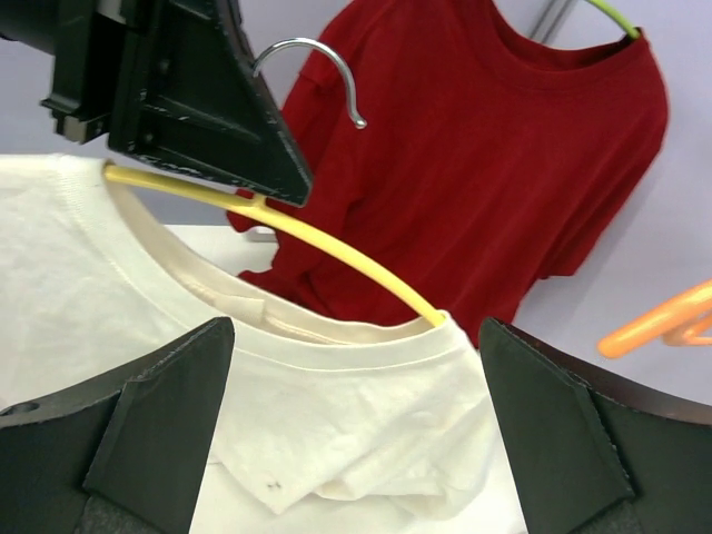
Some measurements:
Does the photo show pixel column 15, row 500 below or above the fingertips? below
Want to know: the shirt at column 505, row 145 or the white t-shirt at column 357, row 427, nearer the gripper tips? white t-shirt
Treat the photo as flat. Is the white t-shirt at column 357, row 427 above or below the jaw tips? below
